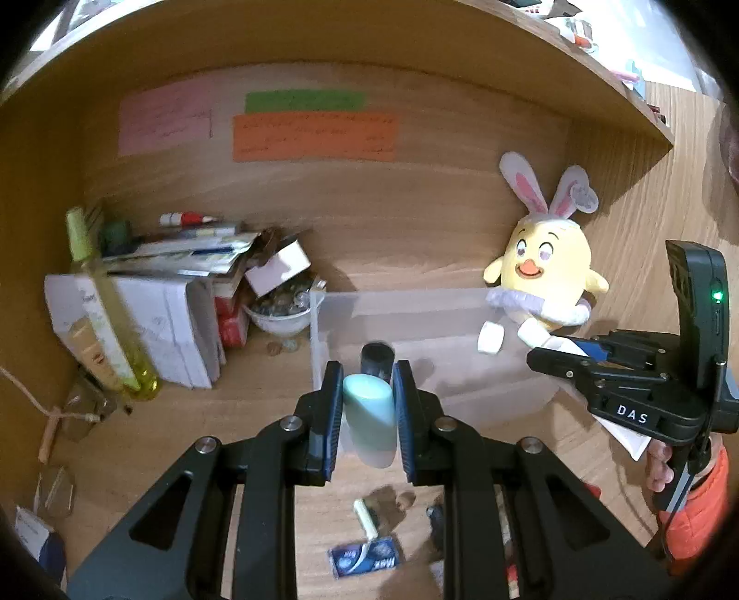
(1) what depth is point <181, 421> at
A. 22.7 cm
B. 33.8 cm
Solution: A
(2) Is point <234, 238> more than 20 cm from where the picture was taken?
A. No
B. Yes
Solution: B
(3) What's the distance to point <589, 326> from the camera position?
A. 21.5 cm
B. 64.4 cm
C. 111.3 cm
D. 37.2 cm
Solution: D
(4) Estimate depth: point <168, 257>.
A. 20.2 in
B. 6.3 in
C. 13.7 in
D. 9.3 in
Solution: D
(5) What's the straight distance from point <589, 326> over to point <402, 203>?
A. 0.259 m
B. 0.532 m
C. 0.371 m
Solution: C
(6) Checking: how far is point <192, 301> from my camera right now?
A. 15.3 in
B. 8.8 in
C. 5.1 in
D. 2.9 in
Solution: B
